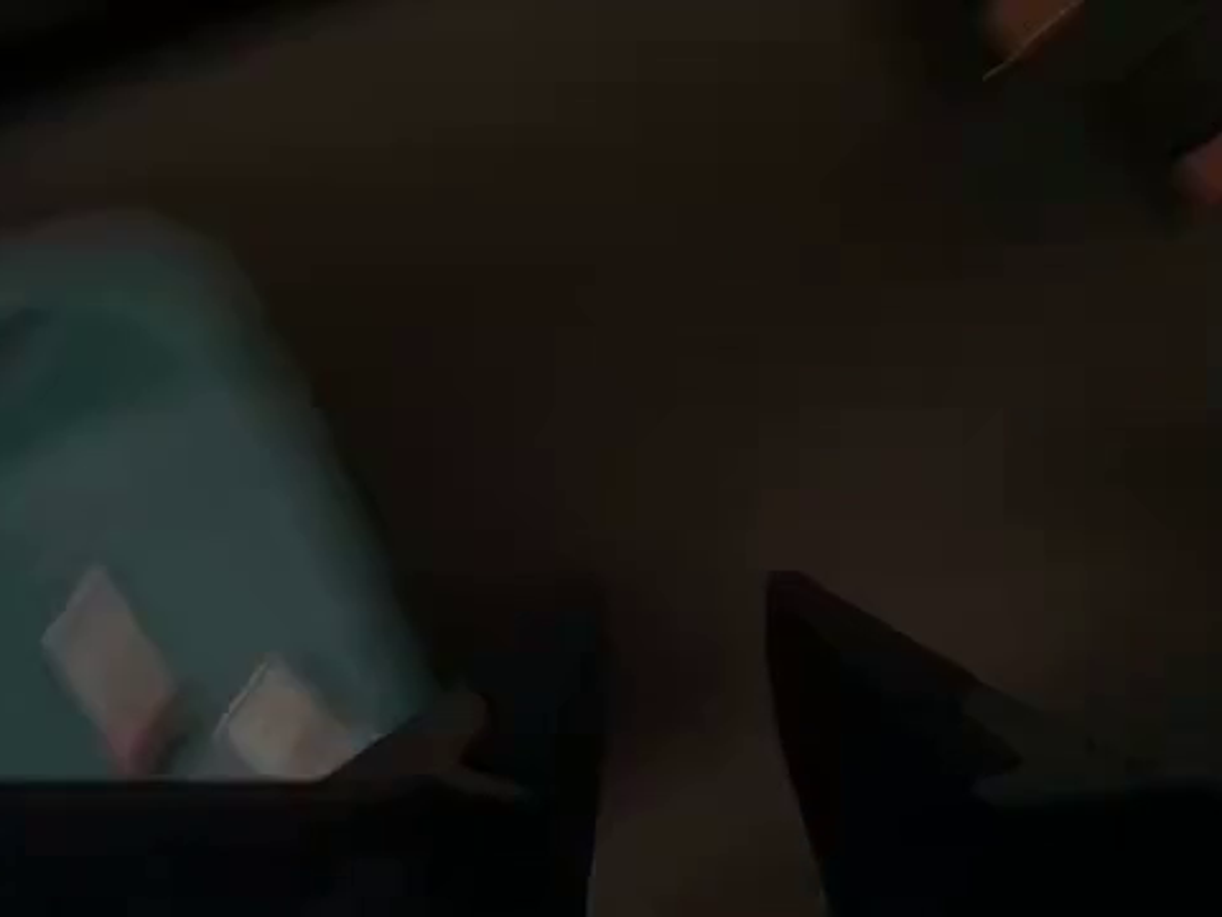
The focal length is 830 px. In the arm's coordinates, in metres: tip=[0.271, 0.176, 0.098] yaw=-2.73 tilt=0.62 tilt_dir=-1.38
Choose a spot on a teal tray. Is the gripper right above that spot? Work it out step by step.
Teal tray: pixel (11, 459)
Going straight down, the gripper lands at: (583, 642)
Error right in the image ≈ -0.127 m
Error up in the image ≈ 0.037 m
Image right, in the arm's axes = (cos(yaw), sin(yaw)) = (cos(-2.73), sin(-2.73)) = (-0.916, -0.400)
Image up, in the arm's axes = (-sin(yaw), cos(yaw)) = (0.400, -0.916)
Move = error right × image right + error up × image up = -0.127 × (-0.916, -0.400) + 0.037 × (0.400, -0.916) = (0.131, 0.017) m
Target = tip + move = (0.271, 0.176) + (0.131, 0.017) = (0.402, 0.193) m
Length of the move = √(0.131² + 0.017²) = 0.132 m
Lined up (within 0.02 m)? 0.132 ≥ 0.02, so no
